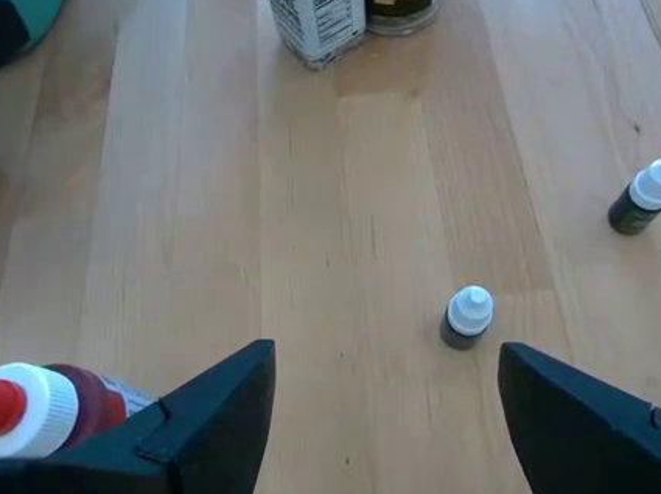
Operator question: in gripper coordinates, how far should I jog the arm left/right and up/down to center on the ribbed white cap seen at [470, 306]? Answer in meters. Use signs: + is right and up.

0.041, -0.024

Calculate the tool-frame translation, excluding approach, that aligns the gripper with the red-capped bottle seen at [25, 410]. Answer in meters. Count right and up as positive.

-0.098, -0.028

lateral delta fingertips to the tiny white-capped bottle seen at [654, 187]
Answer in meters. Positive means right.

0.125

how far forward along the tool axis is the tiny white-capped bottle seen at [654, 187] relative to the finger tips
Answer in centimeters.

11.9

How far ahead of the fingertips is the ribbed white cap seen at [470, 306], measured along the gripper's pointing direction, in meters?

0.086

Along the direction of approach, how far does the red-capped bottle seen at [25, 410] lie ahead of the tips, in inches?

0.9

